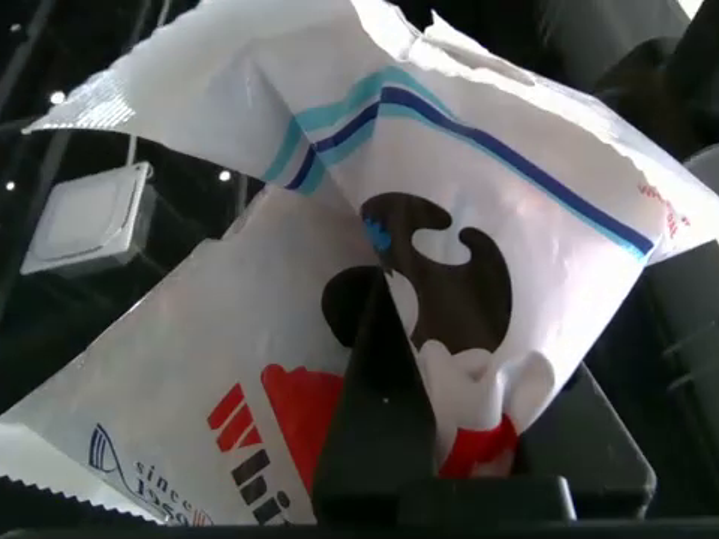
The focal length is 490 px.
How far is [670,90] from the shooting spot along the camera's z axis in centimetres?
17.6

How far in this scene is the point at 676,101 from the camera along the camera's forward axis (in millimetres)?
174

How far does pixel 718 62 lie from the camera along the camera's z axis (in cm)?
15.9

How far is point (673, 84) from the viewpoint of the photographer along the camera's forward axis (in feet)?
0.574
